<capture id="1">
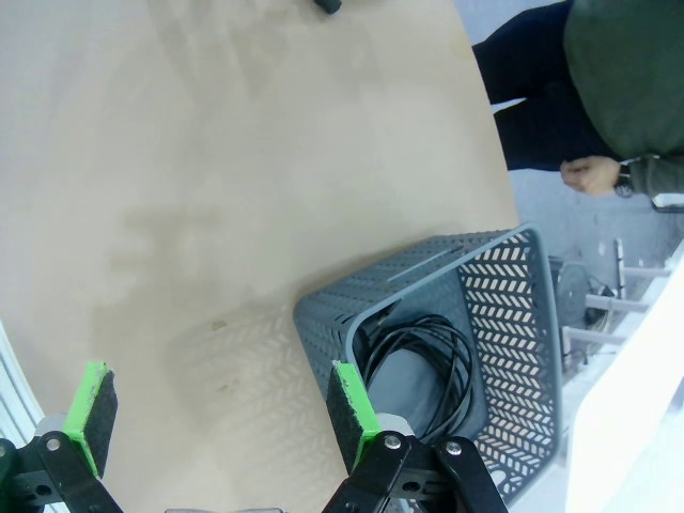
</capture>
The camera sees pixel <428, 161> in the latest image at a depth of 341 millimeters.
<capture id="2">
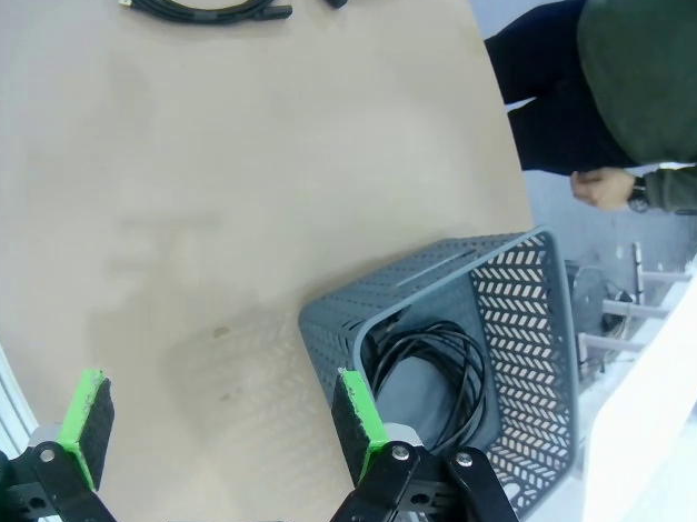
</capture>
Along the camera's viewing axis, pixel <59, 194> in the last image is 278 millimeters out.
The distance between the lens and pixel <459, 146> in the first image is 341 millimeters.
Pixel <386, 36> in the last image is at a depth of 346 millimeters.
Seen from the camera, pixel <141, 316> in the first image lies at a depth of 320 millimeters.
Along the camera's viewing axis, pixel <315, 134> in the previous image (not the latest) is 339 millimeters out.
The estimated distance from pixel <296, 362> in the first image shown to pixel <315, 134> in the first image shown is 207 millimeters.
